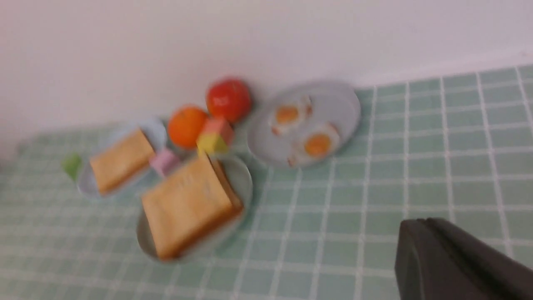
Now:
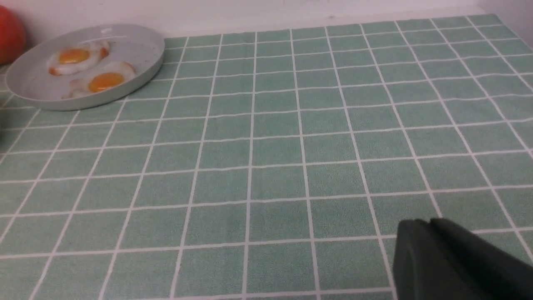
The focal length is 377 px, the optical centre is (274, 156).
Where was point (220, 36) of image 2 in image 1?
[405, 84]
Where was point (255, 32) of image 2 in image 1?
[441, 77]
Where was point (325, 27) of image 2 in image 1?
[516, 68]
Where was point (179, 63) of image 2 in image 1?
[372, 118]
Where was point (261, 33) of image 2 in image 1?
[447, 78]
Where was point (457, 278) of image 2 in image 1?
on the gripper
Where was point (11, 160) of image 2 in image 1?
[264, 215]
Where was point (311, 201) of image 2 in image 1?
hidden
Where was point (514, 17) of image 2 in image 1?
out of view
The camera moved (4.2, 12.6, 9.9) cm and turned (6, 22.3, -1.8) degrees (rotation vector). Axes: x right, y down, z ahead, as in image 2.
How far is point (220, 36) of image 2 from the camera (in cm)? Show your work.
Same point in image 1: (405, 84)
Lens distortion: small
With the camera's turn undone = (405, 84) rotated by (-6, -22.3, 1.8) degrees = (254, 129)
Disparity in y = 129 - 36 = 93 px
Pixels from centre = 129 - 156 = -27 px
Depth = (focal length * move down - pixels from centre * move ahead) / disparity = (377 * 12.6 - (-27) * 9.9) / 93 = (4750.2 - (-267.3)) / 93 = 5017.5 / 93 = 54.0 cm
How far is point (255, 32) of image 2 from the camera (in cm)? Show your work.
Same point in image 1: (441, 77)
Lens distortion: small
With the camera's turn undone = (441, 77) rotated by (-6, -22.3, 1.8) degrees = (285, 125)
Disparity in y = 125 - 32 = 93 px
Pixels from centre = 125 - 156 = -31 px
Depth = (focal length * move down - pixels from centre * move ahead) / disparity = (377 * 12.6 - (-31) * 9.9) / 93 = (4750.2 - (-306.9)) / 93 = 5057.1 / 93 = 54.4 cm
